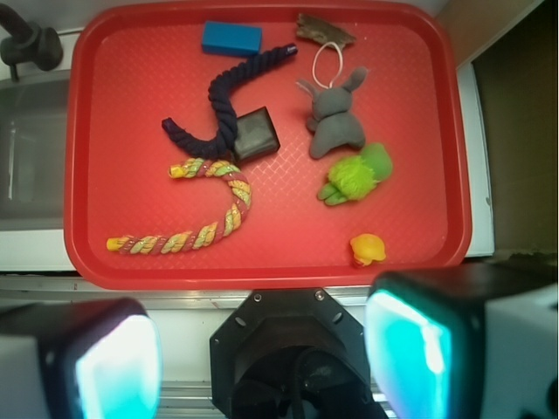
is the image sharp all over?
No, it's a bit soft overall, and the glowing gripper parts at the bottom are blurry and overexposed.
Estimate depth: the red tray near (262, 278). I need it in m. Digits only.
0.273
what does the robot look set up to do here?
It looks set up to pick up small assorted items, though nothing is being grasped yet.
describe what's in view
A red tray holds two short pieces of rope, a blue block, a dark block, a piece that looks like wood or bark, a grey plush animal with a loop, a fuzzy green toy and a small yellow-orange item. A sink with a faucet is partly visible on the left. Black gripper parts with glowing cyan areas show at the bottom.
